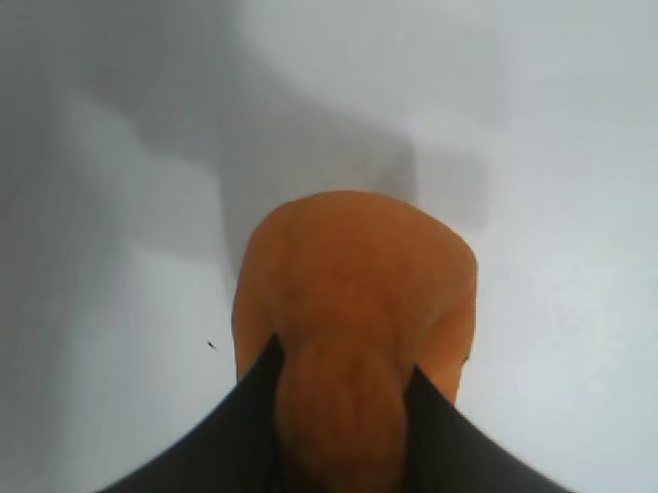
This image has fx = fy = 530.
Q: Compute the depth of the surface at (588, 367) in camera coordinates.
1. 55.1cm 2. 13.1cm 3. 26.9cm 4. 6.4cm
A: 3
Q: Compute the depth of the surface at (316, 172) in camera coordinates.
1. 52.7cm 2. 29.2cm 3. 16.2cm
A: 2
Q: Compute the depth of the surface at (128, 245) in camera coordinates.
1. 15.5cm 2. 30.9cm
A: 2
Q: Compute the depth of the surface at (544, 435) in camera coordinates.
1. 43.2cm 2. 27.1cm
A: 2
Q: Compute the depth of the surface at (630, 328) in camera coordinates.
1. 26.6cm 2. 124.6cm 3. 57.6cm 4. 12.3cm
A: 1
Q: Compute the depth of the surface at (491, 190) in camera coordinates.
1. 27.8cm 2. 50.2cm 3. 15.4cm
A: 1
